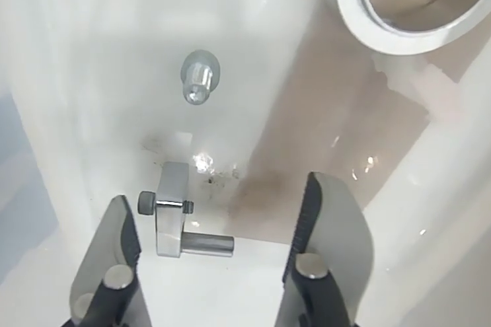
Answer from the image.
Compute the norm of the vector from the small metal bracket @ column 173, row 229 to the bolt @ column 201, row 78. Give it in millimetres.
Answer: Just about 54mm.
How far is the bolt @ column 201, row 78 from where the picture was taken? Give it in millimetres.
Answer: Depth: 104mm.
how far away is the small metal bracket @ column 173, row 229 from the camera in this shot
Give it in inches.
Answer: 4.6in, roughly.
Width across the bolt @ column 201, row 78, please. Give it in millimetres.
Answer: roughly 13mm
